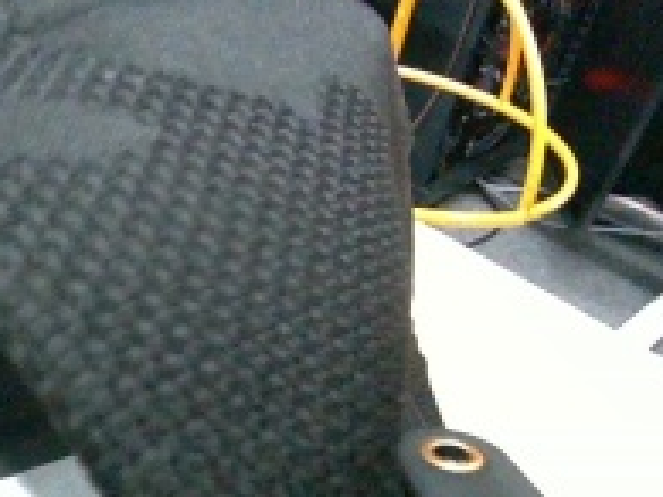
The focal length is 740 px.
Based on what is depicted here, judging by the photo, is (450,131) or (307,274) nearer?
(307,274)

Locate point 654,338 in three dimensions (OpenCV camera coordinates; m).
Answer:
(0.672, 0.196, 1.697)

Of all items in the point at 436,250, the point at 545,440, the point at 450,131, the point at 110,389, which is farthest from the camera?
the point at 450,131

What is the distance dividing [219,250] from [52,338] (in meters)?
0.016

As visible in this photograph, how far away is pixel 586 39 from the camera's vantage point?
6.825ft

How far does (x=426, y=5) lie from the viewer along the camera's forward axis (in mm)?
1627

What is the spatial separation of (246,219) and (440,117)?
170.0 cm

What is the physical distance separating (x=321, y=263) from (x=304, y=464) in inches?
0.71

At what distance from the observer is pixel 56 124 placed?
62 millimetres

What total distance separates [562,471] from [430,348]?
0.360ft

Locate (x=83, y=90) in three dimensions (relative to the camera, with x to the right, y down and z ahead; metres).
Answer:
(-0.022, -0.014, 0.065)

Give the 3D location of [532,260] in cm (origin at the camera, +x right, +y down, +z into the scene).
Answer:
(47.5, 3.3, 191.4)

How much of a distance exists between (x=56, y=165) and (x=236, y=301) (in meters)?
0.019

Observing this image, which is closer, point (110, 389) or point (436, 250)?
point (110, 389)

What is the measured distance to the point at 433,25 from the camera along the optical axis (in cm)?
163.6

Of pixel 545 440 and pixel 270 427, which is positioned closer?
pixel 270 427

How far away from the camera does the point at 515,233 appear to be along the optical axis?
200.6cm

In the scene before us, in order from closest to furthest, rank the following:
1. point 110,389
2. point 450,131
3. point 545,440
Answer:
point 110,389 → point 545,440 → point 450,131

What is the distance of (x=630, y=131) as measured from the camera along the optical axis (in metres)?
1.681

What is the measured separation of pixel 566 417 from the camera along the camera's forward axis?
47.5 centimetres

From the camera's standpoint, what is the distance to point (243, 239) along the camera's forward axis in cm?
6.3

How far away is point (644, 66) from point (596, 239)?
51.4cm

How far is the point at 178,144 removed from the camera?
6.4 cm
